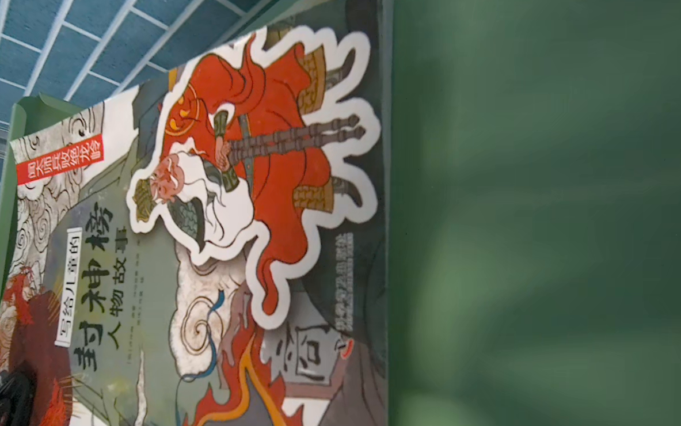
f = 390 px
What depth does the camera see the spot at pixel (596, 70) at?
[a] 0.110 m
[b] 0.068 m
[a] 0.110 m
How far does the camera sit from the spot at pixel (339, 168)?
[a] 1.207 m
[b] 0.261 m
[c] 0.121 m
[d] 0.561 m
[c] 0.121 m
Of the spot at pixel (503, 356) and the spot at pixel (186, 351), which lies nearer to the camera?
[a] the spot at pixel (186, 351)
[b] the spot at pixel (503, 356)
[b] the spot at pixel (503, 356)
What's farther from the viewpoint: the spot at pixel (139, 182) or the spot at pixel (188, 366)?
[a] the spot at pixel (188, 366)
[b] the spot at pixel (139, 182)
[b] the spot at pixel (139, 182)
